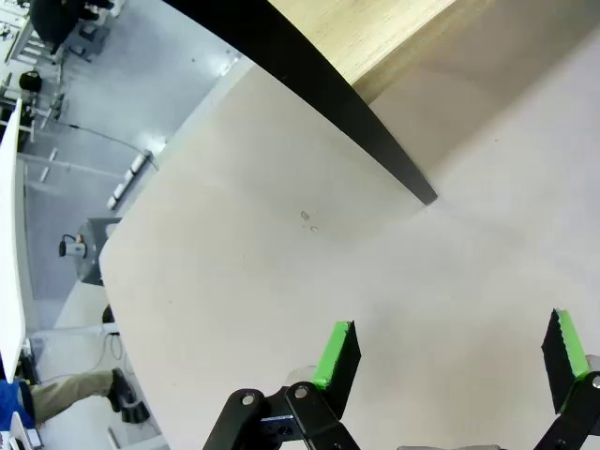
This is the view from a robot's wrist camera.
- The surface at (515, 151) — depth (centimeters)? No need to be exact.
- 21 cm from the camera.
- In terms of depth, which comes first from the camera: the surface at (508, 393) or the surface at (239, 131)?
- The surface at (508, 393) sits closer.
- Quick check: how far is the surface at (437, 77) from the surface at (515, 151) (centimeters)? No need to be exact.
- 8 cm
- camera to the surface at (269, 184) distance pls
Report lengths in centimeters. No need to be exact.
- 25 cm.
